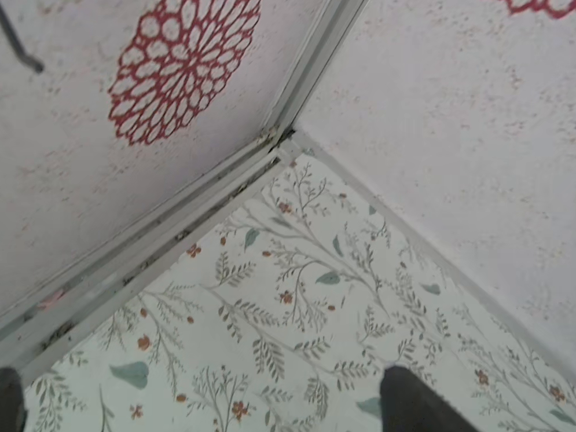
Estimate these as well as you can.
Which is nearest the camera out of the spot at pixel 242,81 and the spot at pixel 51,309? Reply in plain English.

The spot at pixel 51,309, it seems.

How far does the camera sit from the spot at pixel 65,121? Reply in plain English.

It's roughly 0.230 m from the lens.

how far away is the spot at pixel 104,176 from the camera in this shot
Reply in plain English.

The camera is 0.318 m from the spot at pixel 104,176.

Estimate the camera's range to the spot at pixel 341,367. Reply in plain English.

Looks like 0.416 m.

